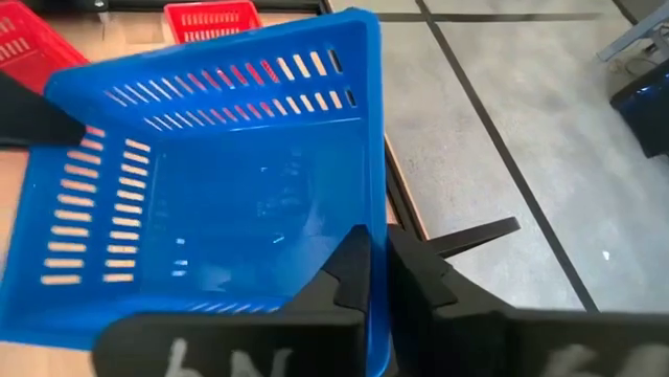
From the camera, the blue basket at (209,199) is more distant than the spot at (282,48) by 1.8 inches.
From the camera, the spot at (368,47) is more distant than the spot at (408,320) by 1.7 inches.
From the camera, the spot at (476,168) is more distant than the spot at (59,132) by 60.6 inches.
